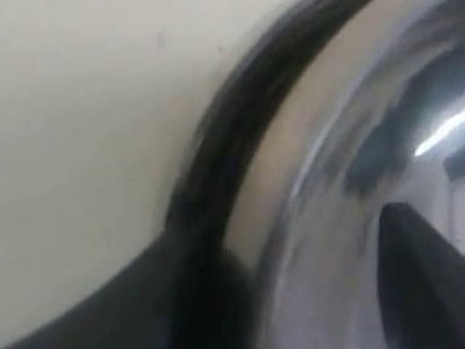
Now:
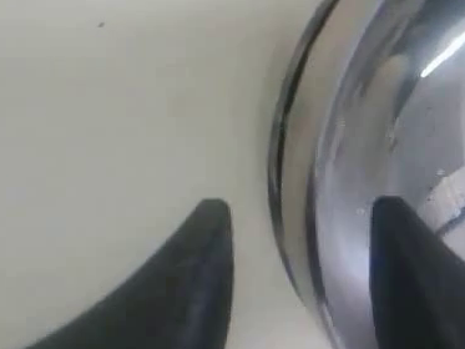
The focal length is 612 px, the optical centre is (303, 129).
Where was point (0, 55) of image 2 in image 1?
out of view
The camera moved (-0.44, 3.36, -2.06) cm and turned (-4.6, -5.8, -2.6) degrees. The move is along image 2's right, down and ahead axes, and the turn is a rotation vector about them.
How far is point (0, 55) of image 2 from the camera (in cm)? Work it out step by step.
Match in image 1: out of view, so can't triangulate
Depth ~ 18.8 cm
